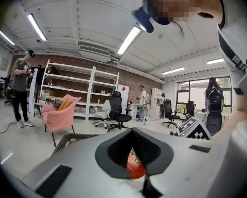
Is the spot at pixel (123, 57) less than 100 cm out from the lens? No.
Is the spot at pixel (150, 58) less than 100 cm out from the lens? No.
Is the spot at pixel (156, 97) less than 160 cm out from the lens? No.
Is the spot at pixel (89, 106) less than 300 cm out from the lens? Yes.
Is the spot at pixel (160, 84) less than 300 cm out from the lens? No.
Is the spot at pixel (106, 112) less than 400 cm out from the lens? Yes.
